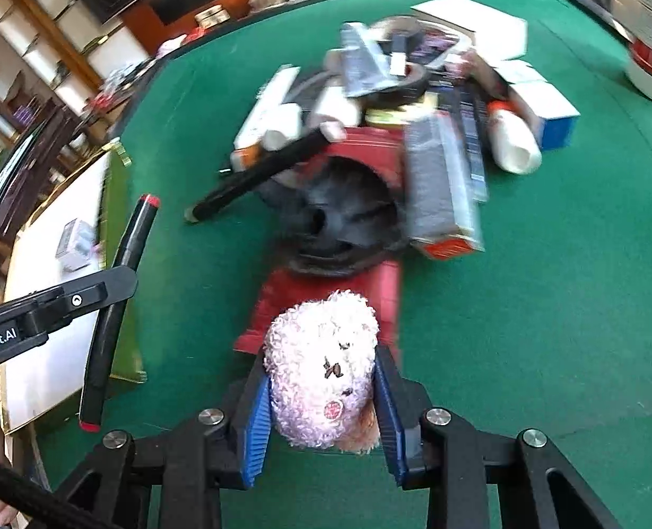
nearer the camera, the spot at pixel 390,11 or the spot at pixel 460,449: the spot at pixel 460,449
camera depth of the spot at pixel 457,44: 0.222 m
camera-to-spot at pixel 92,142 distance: 1.851 m
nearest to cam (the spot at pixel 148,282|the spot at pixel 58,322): the spot at pixel 58,322
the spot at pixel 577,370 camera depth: 0.130 m
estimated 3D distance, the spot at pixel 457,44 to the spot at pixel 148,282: 0.341 m
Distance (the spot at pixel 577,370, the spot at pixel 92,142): 2.718 m
